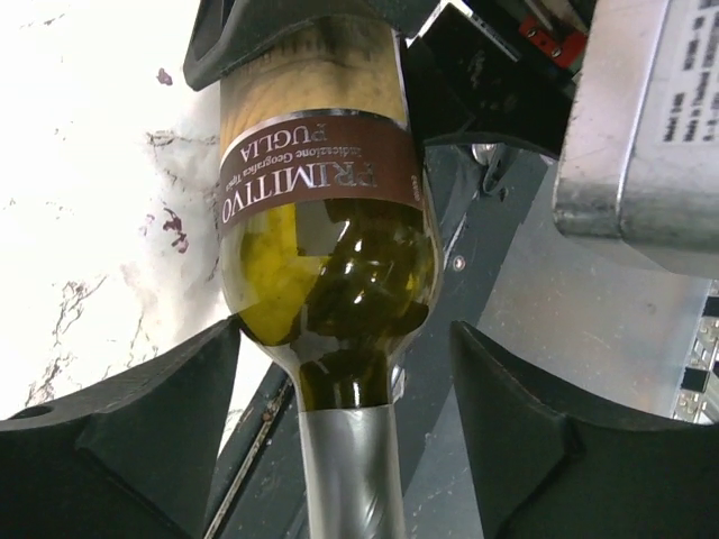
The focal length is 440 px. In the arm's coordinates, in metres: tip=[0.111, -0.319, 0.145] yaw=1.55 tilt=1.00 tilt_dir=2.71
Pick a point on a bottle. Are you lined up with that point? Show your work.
Bottle: at (330, 253)
Going straight down, the gripper lands at: (343, 330)
Error right in the image ≈ -0.020 m
Error up in the image ≈ 0.025 m
Image right, in the arm's axes = (cos(yaw), sin(yaw)) = (cos(1.55), sin(1.55)) = (0.021, 1.000)
Image up, in the arm's axes = (-sin(yaw), cos(yaw)) = (-1.000, 0.021)
Move = error right × image right + error up × image up = -0.020 × (0.021, 1.000) + 0.025 × (-1.000, 0.021) = (-0.025, -0.019) m
Target = tip + move = (0.111, -0.319) + (-0.025, -0.019) = (0.086, -0.338) m
Distance to move = √((-0.025)² + (-0.019)²) = 0.031 m
Lined up (within 0.02 m)? 0.031 ≥ 0.02, so no
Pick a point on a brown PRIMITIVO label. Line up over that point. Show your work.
Brown PRIMITIVO label: at (312, 154)
Going straight down, the gripper lands at: (343, 330)
Error right in the image ≈ -0.021 m
Error up in the image ≈ 0.052 m
Image right, in the arm's axes = (cos(yaw), sin(yaw)) = (cos(1.55), sin(1.55)) = (0.021, 1.000)
Image up, in the arm's axes = (-sin(yaw), cos(yaw)) = (-1.000, 0.021)
Move = error right × image right + error up × image up = -0.021 × (0.021, 1.000) + 0.052 × (-1.000, 0.021) = (-0.052, -0.020) m
Target = tip + move = (0.111, -0.319) + (-0.052, -0.020) = (0.059, -0.339) m
Distance to move = √((-0.052)² + (-0.020)²) = 0.056 m
Already lined up (within 0.02 m)? 0.056 ≥ 0.02, so no
